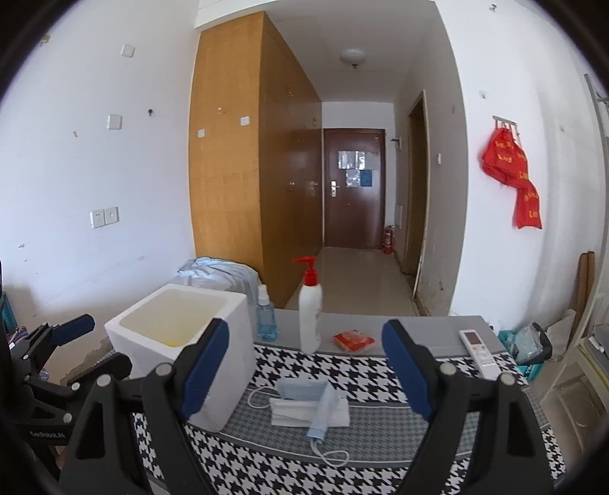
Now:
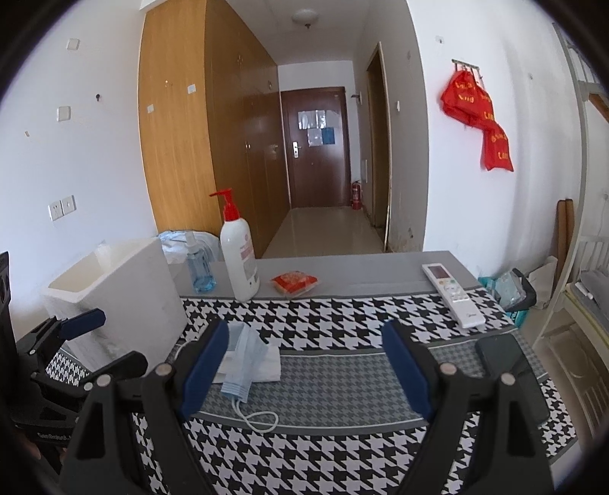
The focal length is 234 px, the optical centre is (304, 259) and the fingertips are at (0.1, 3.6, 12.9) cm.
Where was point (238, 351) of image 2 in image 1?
[322, 403]
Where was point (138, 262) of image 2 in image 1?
[232, 320]
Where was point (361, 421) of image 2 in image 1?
[410, 457]
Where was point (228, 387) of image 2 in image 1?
[312, 432]
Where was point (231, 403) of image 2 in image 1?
[309, 443]
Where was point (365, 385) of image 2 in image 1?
[413, 431]
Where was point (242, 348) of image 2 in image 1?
[326, 402]
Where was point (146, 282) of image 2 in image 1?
[233, 336]
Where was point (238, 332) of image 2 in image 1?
[322, 388]
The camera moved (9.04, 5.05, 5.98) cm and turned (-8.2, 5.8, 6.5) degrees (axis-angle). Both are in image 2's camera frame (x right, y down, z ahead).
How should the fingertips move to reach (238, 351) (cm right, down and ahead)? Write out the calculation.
Same point in image 1: (322, 403)
Lens distortion: too large to triangulate
Estimated depth ≈ 24.2 cm
Right of the camera ≈ -7.6 cm
Down from the camera ≈ 10.4 cm
Offset = (right, down, depth) - fingertips = (-7.6, 10.4, 24.2) - (0.1, 3.6, 12.9) = (-7.7, 6.8, 11.3) cm
Would closing now pinch that exact spot? no
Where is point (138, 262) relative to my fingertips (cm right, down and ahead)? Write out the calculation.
Same point in image 1: (232, 320)
Lens distortion: too large to triangulate
Estimated depth ≈ 24.9 cm
Right of the camera ≈ -21.8 cm
Down from the camera ≈ 0.4 cm
Offset = (right, down, depth) - fingertips = (-21.8, 0.4, 24.9) - (0.1, 3.6, 12.9) = (-21.9, -3.2, 12.0) cm
Would closing now pinch that exact spot? no
